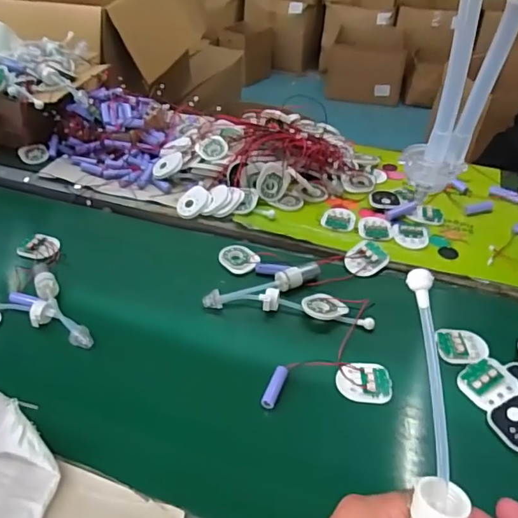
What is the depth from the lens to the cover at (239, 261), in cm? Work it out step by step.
Edge pixels: (218, 259), (260, 259)
Physical span across the view ≈ 6.1 cm
Span in the image = 260 - 218 = 42 px
Focal length ≈ 490 px
Distance = focal length · physical span / span in the image = 490 · 6.1 / 42 = 71.2 cm
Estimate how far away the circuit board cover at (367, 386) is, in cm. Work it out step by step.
Edge pixels: (335, 383), (392, 383)
Physical span across the view ≈ 6.2 cm
Span in the image = 392 - 335 = 57 px
Distance = focal length · physical span / span in the image = 490 · 6.2 / 57 = 53.3 cm
